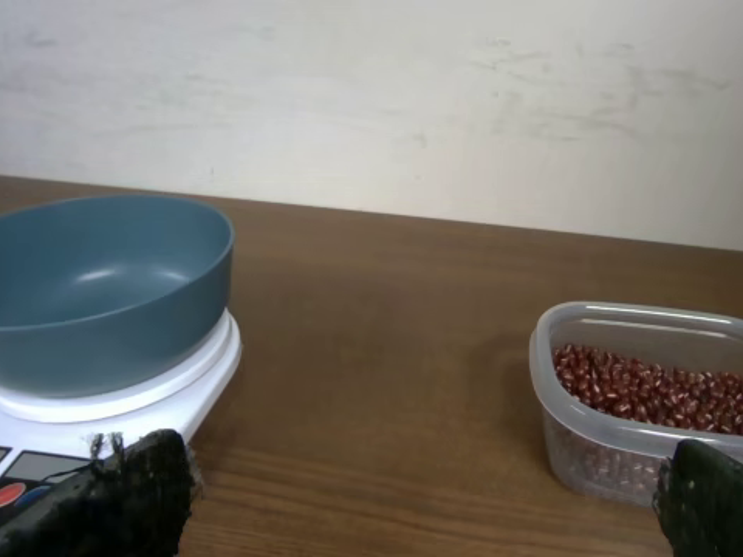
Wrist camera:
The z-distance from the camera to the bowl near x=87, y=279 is 36 centimetres.
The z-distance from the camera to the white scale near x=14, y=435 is 27 centimetres.
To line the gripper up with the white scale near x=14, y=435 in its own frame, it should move 23 centimetres left and 12 centimetres down.
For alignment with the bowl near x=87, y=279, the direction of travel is left.
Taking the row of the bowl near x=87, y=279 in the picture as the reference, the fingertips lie below it.
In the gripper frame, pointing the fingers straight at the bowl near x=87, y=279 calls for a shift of 25 centimetres left and 8 centimetres down.
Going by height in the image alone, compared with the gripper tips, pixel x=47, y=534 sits lower.
